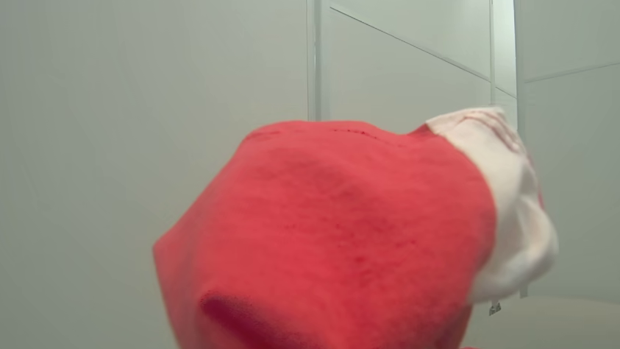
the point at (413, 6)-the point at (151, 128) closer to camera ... The point at (151, 128)
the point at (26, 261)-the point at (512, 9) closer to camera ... The point at (26, 261)
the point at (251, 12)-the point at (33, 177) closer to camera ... The point at (33, 177)
